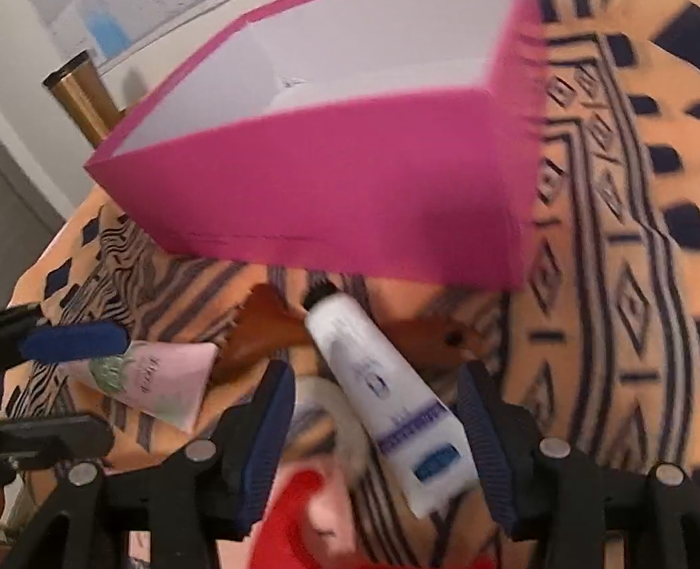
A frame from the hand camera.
viewer distance to the box @ (337,190): 16.5 centimetres
Distance (the spot at pixel (174,432), the box @ (337,190)): 15.7 centimetres
the spot at pixel (418,267) behind the spot at pixel (419,127) (depth): 7.0 centimetres
3D dist the spot at pixel (419,127) to the spot at pixel (327,547): 14.8 centimetres
distance camera to the spot at pixel (327,547): 12.7 centimetres
closer one (the spot at pixel (408,45), the spot at pixel (174,432)): the spot at pixel (174,432)
